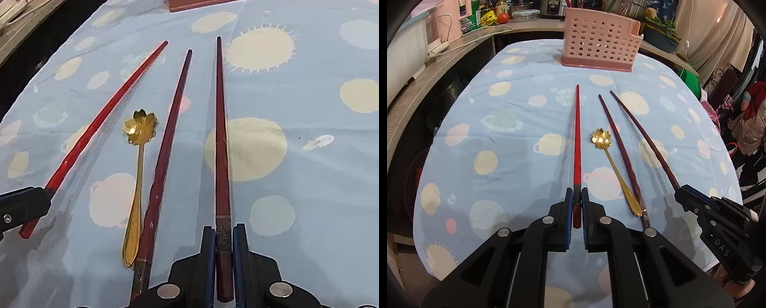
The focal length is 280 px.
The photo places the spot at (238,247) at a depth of 9.9 centimetres.
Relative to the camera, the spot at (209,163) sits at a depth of 18.1 centimetres.
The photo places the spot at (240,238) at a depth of 10.4 centimetres.
